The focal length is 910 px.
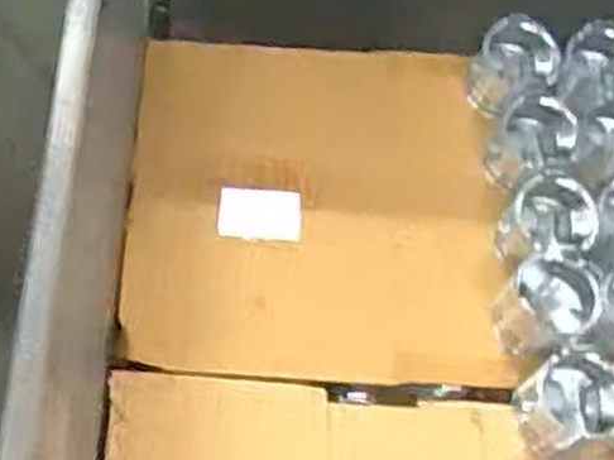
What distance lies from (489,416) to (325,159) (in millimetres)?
370

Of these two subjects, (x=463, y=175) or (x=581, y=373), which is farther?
(x=463, y=175)

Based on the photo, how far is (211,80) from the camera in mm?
1126

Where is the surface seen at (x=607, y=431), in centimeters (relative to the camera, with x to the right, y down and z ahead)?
(28.4, 19.3, 89.1)

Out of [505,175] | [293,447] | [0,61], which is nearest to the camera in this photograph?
[293,447]

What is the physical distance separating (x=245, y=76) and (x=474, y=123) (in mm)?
284

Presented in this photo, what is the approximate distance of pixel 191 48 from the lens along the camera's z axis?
3.689 feet

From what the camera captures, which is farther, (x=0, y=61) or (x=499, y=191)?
(x=0, y=61)

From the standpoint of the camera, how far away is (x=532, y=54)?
3.618 ft

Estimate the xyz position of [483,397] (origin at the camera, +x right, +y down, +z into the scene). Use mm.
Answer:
(184, 177, 973)

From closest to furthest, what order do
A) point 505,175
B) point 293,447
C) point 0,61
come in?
point 293,447 < point 505,175 < point 0,61

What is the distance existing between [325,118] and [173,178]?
0.219 metres

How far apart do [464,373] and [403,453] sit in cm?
11.1

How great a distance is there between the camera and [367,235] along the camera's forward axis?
1.030 m

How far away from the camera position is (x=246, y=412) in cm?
92.7

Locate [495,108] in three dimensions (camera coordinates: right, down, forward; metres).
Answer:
(0.224, -0.146, 1.116)

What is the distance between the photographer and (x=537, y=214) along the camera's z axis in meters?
1.032

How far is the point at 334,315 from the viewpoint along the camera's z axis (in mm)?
988

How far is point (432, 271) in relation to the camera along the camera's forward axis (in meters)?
1.023

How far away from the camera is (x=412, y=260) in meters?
1.025

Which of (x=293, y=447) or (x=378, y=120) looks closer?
(x=293, y=447)

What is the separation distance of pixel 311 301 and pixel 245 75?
0.314 m

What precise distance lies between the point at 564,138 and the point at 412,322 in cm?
27.5
